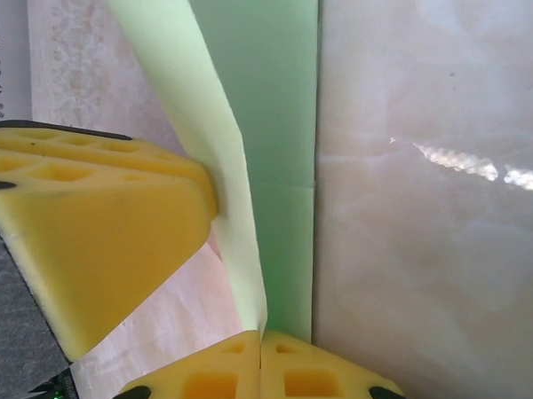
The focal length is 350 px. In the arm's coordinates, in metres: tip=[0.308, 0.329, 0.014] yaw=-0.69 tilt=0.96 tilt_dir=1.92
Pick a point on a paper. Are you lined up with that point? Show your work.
Paper: pixel (163, 31)
Where the gripper would land if lowered straight down: (263, 348)
Error right in the image ≈ -0.013 m
Error up in the image ≈ 0.083 m
Image right, in the arm's axes = (cos(yaw), sin(yaw)) = (cos(-0.69), sin(-0.69)) = (0.771, -0.637)
Image up, in the arm's axes = (-sin(yaw), cos(yaw)) = (0.637, 0.771)
Move = error right × image right + error up × image up = -0.013 × (0.771, -0.637) + 0.083 × (0.637, 0.771) = (0.043, 0.072) m
Goal = tip + move = (0.308, 0.329) + (0.043, 0.072) = (0.351, 0.401) m
Length of the move = √(0.043² + 0.072²) = 0.084 m
Lined up (within 0.02 m)? 0.084 ≥ 0.02, so no
